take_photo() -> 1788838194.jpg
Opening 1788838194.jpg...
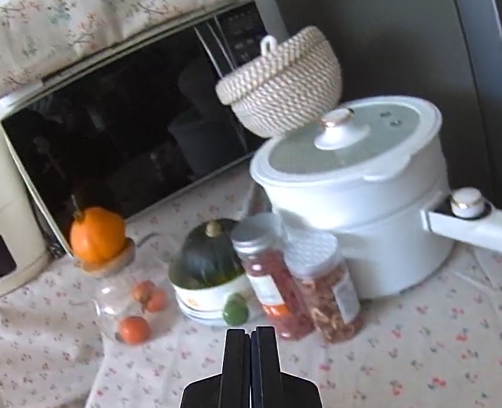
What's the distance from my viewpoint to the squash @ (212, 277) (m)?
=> approx. 0.576 m
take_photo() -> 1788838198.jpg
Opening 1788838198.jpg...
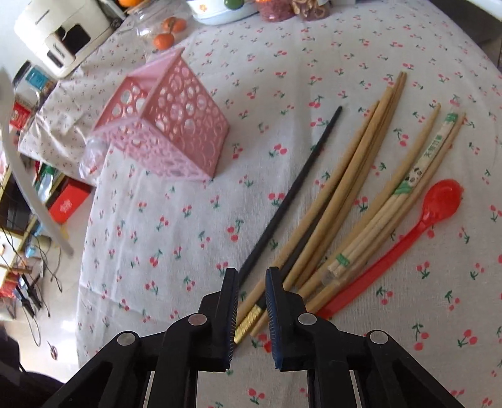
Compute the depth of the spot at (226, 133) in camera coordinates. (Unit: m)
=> approx. 0.226 m
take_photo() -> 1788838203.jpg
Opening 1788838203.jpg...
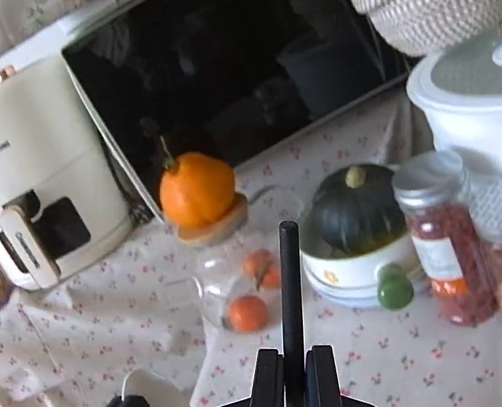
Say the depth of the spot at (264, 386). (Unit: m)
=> approx. 0.096 m
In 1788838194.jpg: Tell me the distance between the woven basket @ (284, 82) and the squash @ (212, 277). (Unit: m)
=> approx. 0.265 m
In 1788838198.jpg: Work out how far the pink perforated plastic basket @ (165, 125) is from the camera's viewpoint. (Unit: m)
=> approx. 0.150 m
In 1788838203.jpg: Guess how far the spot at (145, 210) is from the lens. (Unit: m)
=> approx. 0.715 m
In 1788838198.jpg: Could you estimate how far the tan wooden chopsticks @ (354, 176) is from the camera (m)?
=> approx. 0.159 m
